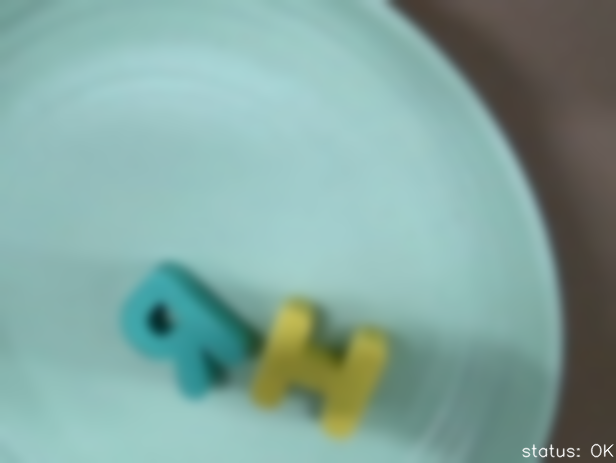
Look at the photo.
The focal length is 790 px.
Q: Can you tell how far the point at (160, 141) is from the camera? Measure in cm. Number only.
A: 20.4
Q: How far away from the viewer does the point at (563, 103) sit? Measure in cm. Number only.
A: 18.6
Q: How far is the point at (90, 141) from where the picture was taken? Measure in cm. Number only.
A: 20.9
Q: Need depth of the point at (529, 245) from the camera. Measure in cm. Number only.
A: 17.1
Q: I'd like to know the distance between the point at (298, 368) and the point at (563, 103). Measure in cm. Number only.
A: 9.2
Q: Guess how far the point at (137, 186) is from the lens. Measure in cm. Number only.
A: 21.0
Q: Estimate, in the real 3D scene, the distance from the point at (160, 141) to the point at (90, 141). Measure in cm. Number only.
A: 2.0
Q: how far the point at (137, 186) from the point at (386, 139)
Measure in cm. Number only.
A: 6.8
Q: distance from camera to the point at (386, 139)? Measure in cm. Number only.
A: 19.0
